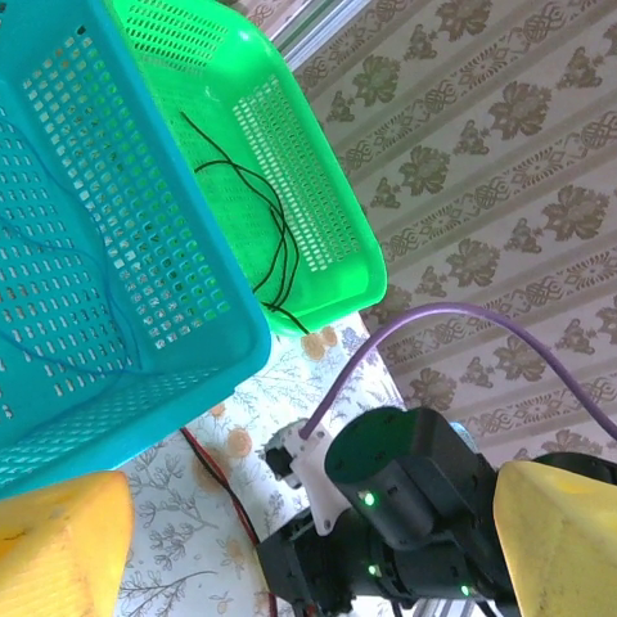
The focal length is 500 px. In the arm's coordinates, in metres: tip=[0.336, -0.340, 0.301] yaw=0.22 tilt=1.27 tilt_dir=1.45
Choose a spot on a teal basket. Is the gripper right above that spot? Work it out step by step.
Teal basket: at (75, 314)
Going straight down, the gripper lands: left of the image
Error right in the image: about 0.025 m
Error up in the image: about 0.203 m
Image right, in the arm's axes = (cos(yaw), sin(yaw)) = (cos(0.22), sin(0.22)) = (0.976, 0.218)
Image up, in the arm's axes = (-sin(yaw), cos(yaw)) = (-0.218, 0.976)
Move = error right * image right + error up * image up = 0.025 * (0.976, 0.218) + 0.203 * (-0.218, 0.976) = (-0.020, 0.204) m
Target = tip + move = (0.336, -0.340) + (-0.020, 0.204) = (0.316, -0.136) m
Distance to move = sqrt((-0.020)^2 + 0.204^2) = 0.205 m
Lined up (within 0.02 m)? 0.205 >= 0.02, so no
